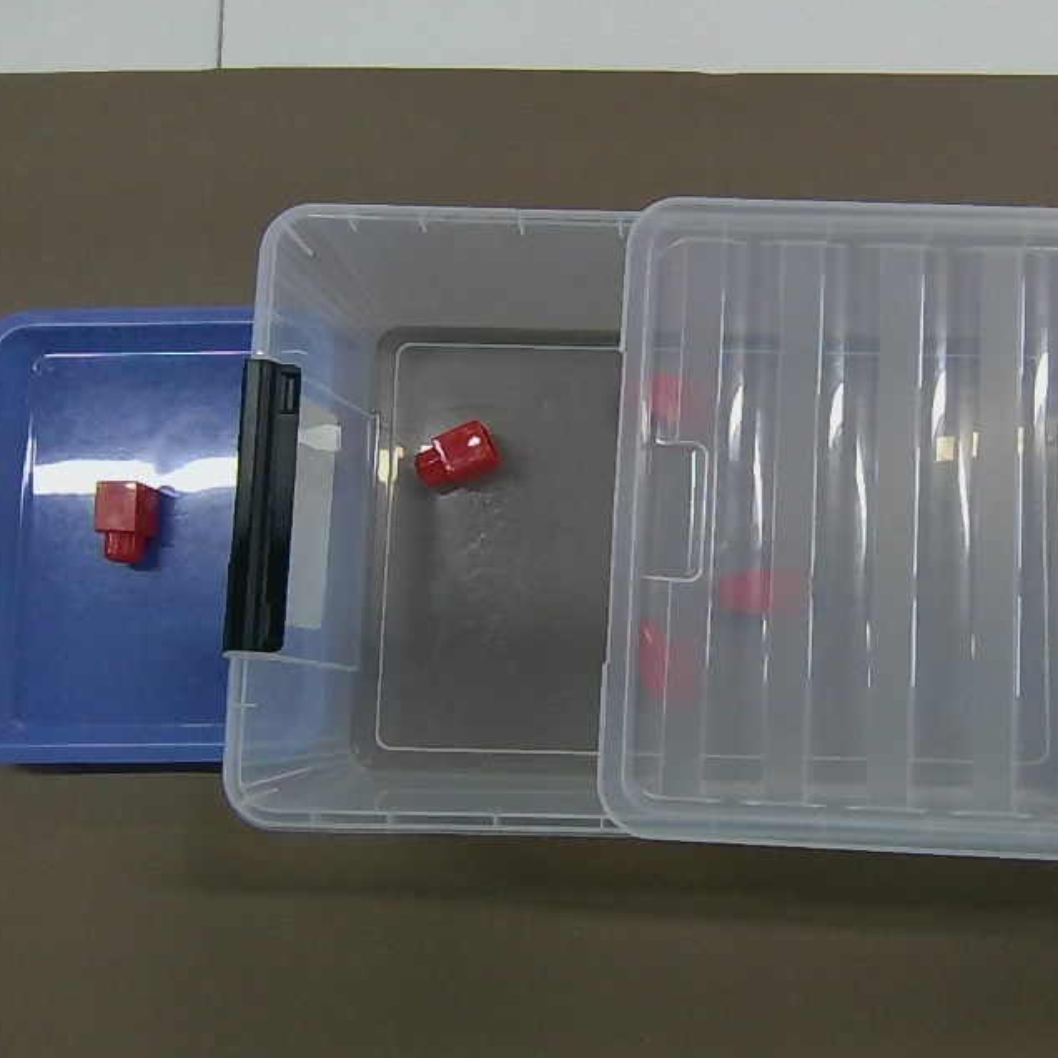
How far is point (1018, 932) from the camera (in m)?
0.826
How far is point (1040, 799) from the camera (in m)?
0.689
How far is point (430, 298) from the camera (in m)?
0.879
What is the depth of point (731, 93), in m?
0.894
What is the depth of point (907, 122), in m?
0.891
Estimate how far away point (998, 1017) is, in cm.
81.6
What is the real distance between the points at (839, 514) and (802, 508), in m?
0.105
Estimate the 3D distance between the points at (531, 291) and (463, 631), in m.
0.266
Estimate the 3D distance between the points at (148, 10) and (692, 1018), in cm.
88.8
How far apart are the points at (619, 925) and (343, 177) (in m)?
0.610
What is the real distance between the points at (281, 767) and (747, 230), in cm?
49.9
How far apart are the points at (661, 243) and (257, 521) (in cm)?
29.9
